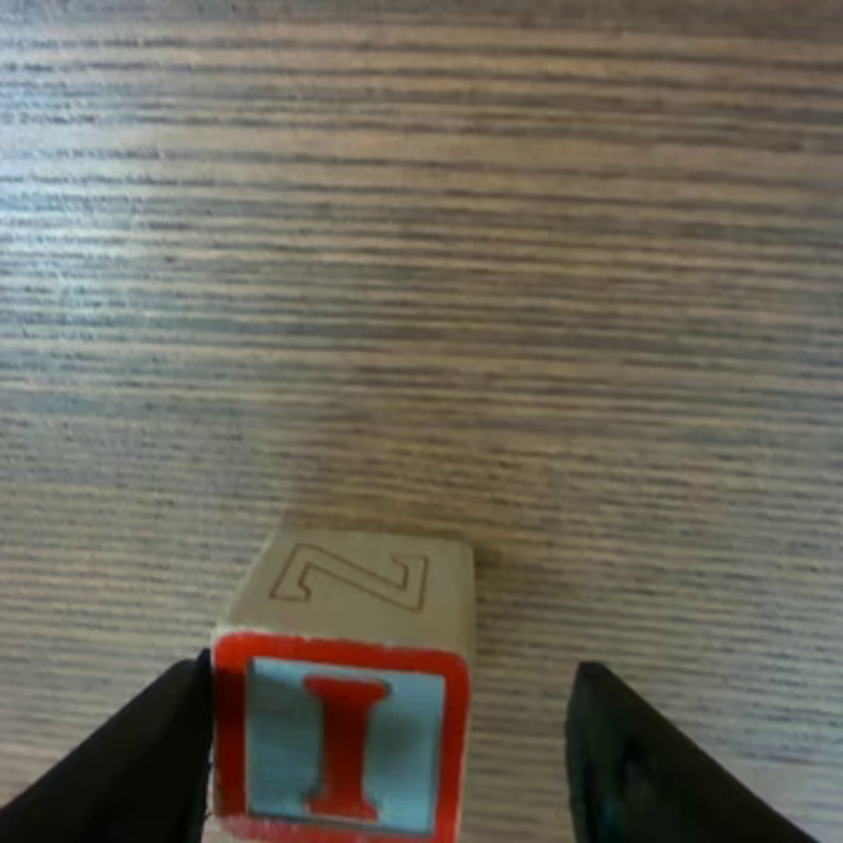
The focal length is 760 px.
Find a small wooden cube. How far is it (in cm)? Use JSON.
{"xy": [343, 647], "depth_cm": 8.4}
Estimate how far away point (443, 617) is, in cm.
9.0
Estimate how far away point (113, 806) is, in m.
0.063
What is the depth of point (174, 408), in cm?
11.2
